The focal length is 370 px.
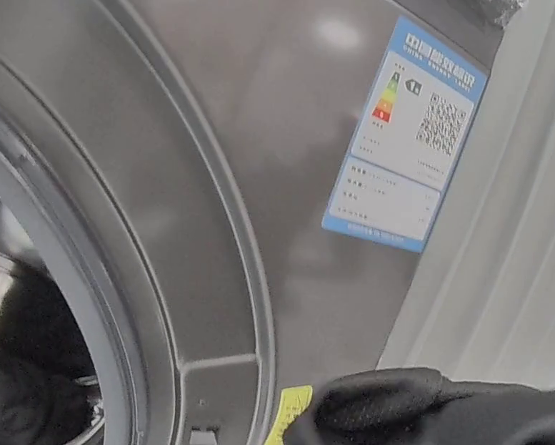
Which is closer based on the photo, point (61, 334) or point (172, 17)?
point (172, 17)

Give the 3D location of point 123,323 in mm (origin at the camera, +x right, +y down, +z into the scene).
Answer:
(-75, 47, 175)

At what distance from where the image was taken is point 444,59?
0.169 metres

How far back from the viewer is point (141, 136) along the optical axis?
0.154m

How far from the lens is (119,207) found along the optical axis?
0.164m

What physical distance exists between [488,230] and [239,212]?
79.7 cm

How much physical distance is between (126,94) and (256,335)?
0.417 ft

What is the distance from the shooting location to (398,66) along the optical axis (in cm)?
16.4

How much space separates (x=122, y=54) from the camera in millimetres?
142

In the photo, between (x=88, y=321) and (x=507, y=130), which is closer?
(x=88, y=321)

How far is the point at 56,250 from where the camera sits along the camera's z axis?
0.513ft

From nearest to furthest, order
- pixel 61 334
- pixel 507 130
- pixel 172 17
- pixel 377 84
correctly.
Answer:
pixel 172 17
pixel 377 84
pixel 61 334
pixel 507 130

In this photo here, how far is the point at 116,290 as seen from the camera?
17.0cm

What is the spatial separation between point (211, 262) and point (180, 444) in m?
0.118

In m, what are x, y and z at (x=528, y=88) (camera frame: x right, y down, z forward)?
(0.538, -0.312, 0.672)

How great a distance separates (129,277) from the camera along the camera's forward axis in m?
0.173

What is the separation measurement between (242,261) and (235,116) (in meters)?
0.065

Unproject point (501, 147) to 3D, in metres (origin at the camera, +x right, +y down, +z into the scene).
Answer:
(0.464, -0.167, 0.681)

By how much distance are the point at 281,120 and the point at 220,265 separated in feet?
0.235

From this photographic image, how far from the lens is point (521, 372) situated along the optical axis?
1.001m

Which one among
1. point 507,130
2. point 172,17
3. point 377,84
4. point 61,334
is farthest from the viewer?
point 507,130

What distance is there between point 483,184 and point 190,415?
2.369ft

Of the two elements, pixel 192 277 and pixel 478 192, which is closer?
pixel 192 277
